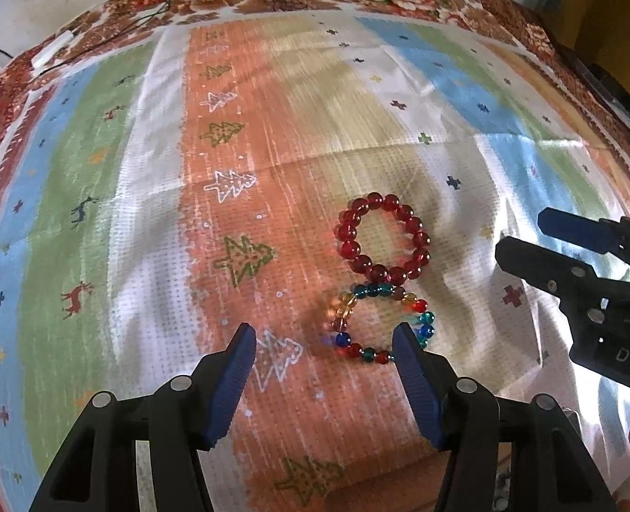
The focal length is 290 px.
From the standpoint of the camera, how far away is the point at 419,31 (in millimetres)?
433

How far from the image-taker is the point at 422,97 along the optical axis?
295 mm

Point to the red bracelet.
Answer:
(385,239)

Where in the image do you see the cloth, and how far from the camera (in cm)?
(235,105), 26.6 cm

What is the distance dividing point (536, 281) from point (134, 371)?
0.229 meters

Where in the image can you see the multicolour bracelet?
[381,321]

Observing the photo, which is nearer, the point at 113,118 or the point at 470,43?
the point at 113,118

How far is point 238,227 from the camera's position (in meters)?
0.204

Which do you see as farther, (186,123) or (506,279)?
(186,123)

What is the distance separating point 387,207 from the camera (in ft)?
0.708

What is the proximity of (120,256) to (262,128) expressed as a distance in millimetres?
170

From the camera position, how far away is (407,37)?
0.402m

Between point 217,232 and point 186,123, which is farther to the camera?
point 186,123

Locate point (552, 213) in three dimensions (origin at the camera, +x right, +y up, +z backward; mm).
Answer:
(149, 27, -133)

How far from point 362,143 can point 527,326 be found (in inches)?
8.46

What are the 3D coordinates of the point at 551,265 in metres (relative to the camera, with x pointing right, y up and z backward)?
(0.099, -0.004, -0.091)

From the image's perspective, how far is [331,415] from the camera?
0.151 m

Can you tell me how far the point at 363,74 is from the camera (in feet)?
1.007

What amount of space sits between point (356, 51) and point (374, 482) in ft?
1.593

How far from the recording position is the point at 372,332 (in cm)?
17.7
